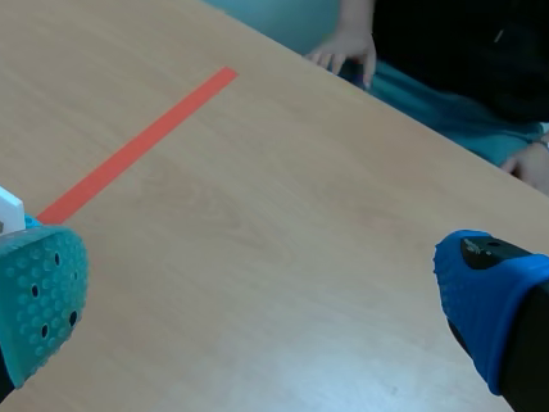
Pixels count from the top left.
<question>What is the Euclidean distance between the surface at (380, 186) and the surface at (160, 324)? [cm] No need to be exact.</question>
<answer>Looks like 29 cm.</answer>
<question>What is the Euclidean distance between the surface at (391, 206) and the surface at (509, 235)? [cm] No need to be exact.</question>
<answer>Looks like 15 cm.</answer>
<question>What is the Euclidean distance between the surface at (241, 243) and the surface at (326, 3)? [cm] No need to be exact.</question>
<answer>Looks like 81 cm.</answer>
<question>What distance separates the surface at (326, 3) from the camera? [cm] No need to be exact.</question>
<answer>It's roughly 111 cm from the lens.</answer>
